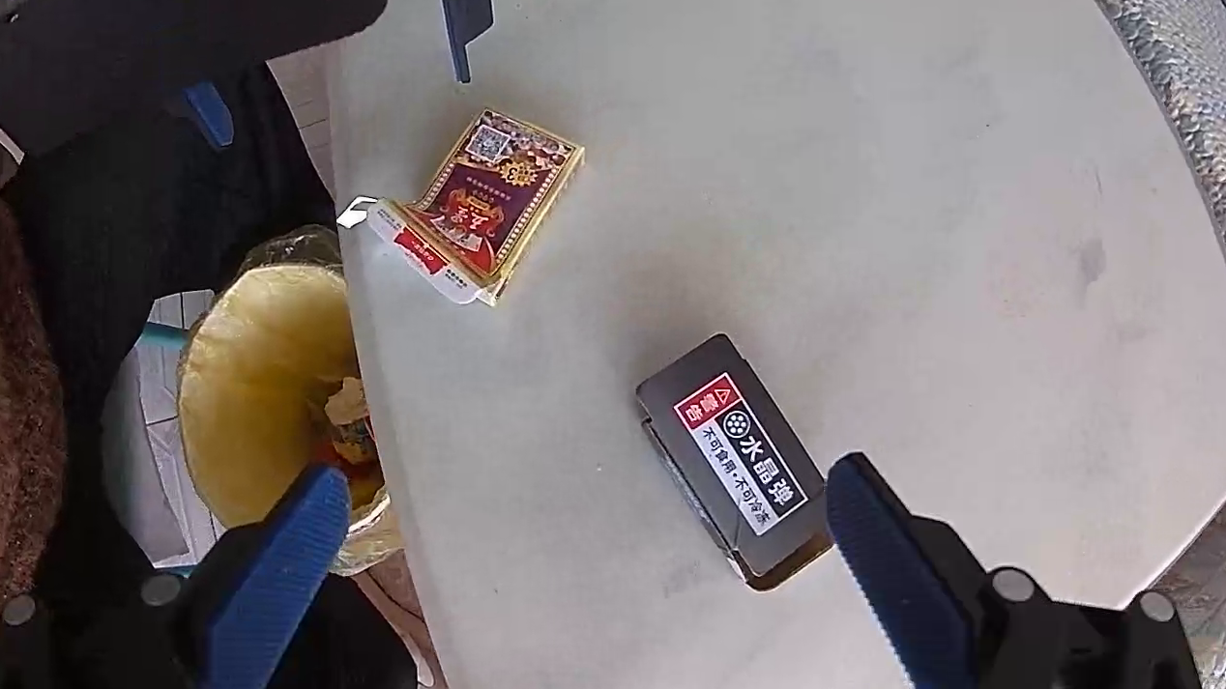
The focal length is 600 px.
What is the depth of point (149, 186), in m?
0.378
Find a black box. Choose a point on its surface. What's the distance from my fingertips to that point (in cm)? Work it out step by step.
Where the fingertips would meet: at (597, 462), depth ≈ 12.9 cm
Black box: at (739, 465), depth ≈ 22.5 cm
Ahead = object depth - fingertip depth = 22.5 - 12.9 = 9.6 cm
Right of the fingertips ≈ 5.7 cm
Down from the fingertips ≈ 3.0 cm
Straight-line distance = √(ahead² + right² + down²) = √(9.6² + 5.7² + 3.0²) = 11.6 cm
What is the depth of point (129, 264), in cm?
39.4
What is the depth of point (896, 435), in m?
0.257
